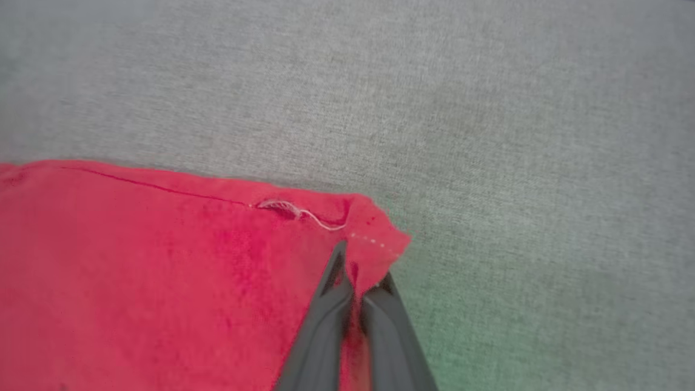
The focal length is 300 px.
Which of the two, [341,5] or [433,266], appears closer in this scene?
[433,266]

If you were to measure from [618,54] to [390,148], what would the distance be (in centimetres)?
14.6

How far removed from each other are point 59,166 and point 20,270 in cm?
5.3

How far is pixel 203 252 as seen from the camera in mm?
133

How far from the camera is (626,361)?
0.119 m

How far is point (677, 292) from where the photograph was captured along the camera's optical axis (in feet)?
0.409

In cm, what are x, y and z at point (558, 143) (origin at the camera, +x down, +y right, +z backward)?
(-2.6, 10.5, -14.7)

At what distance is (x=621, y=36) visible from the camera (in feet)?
0.557

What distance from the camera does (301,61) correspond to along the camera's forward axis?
0.169 m

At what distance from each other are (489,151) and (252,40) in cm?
14.7

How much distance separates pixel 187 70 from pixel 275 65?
0.170ft

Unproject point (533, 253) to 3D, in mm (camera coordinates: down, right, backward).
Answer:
(26, 83, -132)

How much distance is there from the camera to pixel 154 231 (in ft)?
0.451

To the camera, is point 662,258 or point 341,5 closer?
point 662,258

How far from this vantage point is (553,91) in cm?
15.6

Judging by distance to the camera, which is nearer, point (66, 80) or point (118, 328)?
point (118, 328)

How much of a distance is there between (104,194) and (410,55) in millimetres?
175

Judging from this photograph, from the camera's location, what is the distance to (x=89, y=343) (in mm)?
126

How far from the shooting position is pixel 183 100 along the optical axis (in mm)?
164

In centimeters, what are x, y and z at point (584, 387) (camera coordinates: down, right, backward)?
(7.9, 9.7, -11.7)

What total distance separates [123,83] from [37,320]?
0.129 metres
